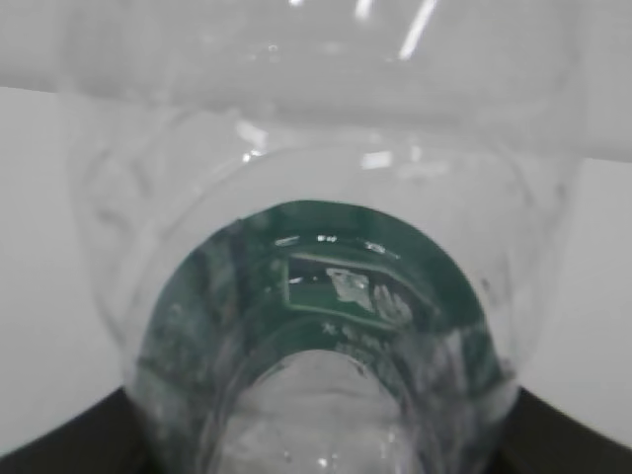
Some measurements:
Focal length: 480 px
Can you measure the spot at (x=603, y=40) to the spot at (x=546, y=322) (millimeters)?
About 231 millimeters apart.
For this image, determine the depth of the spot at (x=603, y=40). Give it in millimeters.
I'd estimate 345 millimeters.
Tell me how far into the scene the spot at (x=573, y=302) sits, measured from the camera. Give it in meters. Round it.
About 0.24 meters from the camera.
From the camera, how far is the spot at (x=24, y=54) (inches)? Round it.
I'd estimate 17 inches.
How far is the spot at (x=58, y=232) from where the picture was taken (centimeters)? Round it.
Approximately 28 centimeters.
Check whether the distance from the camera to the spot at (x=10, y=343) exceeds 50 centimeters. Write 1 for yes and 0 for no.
0
